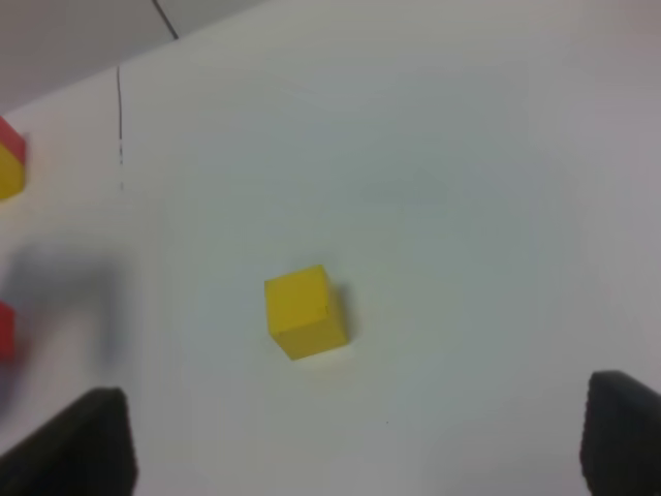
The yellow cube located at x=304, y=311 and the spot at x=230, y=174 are eight inches apart.
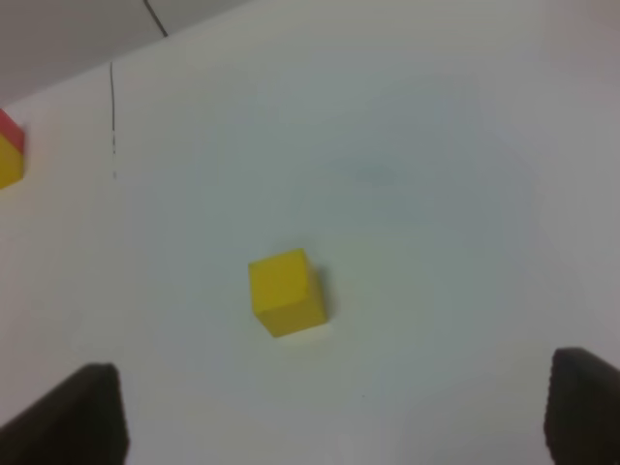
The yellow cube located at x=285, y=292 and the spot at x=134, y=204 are nine inches apart.
